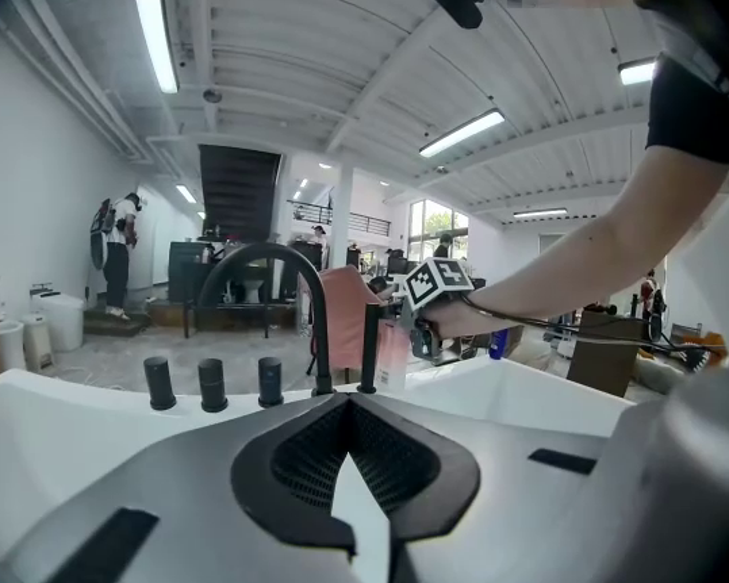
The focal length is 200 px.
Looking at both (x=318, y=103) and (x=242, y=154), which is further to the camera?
(x=242, y=154)

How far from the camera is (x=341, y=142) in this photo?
276.8cm

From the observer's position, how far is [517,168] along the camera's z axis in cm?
272.4

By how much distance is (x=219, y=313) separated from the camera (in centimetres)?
228.0

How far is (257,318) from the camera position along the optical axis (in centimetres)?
259.3

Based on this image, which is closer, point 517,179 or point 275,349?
point 275,349

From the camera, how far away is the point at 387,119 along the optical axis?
219.5 cm

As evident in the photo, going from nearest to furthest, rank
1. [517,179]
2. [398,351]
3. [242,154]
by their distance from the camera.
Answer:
[398,351]
[242,154]
[517,179]

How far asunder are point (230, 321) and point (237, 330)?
18.4 cm

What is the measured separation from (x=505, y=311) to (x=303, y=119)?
3.19m

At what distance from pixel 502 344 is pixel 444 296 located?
1.820 feet

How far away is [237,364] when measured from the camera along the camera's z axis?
1497mm

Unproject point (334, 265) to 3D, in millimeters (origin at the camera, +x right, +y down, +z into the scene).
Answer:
(-446, -389, 3025)

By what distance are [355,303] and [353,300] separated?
0.02 metres

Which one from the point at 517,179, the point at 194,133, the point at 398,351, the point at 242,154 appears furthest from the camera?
the point at 517,179

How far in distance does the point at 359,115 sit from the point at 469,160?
1.83 meters

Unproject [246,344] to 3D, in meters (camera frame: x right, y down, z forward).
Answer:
(-1.264, 0.578, 1.957)

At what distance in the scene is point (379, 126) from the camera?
2.35 metres

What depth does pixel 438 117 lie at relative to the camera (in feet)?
6.65

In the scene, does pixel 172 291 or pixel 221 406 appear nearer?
pixel 221 406

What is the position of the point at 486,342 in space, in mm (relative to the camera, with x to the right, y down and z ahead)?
(1045, 436, 1603)

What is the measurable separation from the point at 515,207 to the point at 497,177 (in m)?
1.04

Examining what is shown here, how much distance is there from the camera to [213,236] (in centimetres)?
298.1
